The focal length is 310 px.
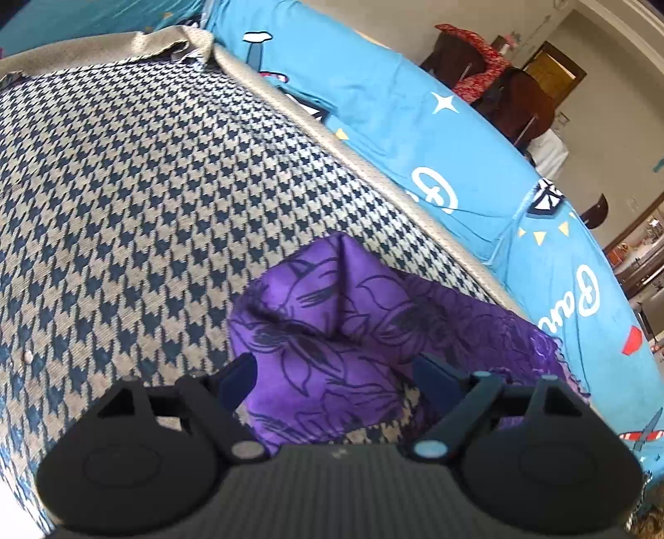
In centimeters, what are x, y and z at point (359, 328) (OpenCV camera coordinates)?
(1.5, 3.3, 23.4)

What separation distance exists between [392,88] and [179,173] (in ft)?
1.020

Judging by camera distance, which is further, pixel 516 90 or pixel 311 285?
pixel 516 90

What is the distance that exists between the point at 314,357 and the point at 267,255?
0.117m

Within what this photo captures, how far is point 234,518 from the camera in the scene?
0.128ft

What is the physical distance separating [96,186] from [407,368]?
1.009 ft

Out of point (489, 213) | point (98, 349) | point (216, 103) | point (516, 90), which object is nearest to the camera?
point (98, 349)

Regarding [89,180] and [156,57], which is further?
[156,57]

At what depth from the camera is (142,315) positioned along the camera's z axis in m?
0.174

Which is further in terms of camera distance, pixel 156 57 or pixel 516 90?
pixel 516 90

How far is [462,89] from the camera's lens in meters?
1.124

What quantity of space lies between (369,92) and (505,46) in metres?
2.283

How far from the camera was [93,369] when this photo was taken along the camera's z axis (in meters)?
0.137

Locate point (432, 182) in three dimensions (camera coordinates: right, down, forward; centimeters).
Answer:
(13.0, -14.5, 40.3)

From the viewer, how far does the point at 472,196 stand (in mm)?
391

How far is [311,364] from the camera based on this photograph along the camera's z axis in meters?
0.173

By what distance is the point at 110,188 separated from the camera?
0.677 feet

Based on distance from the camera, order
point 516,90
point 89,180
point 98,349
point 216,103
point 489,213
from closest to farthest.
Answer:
1. point 98,349
2. point 89,180
3. point 216,103
4. point 489,213
5. point 516,90

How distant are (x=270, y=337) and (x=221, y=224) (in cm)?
12.5

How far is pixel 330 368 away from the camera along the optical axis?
0.174 meters

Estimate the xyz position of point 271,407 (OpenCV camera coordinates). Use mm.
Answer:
(-39, 70, 165)

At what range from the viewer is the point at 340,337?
22.0 cm

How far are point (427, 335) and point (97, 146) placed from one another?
363 mm
